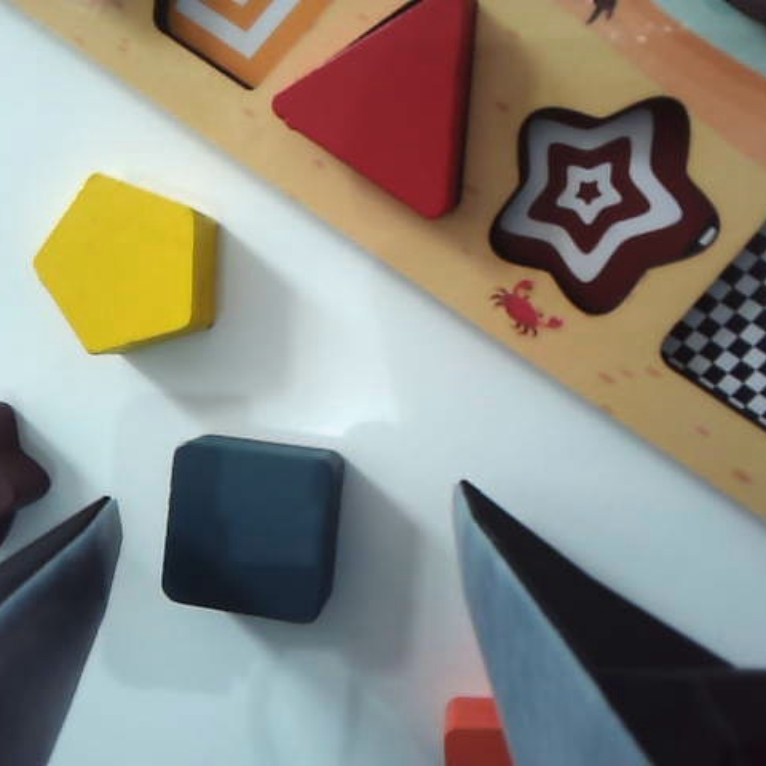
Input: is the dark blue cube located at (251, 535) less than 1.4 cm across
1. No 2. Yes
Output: 1.
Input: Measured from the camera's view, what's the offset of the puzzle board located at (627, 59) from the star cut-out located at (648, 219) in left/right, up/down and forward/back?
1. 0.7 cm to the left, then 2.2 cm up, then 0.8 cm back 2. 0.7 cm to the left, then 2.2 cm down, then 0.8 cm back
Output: 1.
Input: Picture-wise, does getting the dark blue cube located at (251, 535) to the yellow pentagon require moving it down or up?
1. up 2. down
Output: 1.
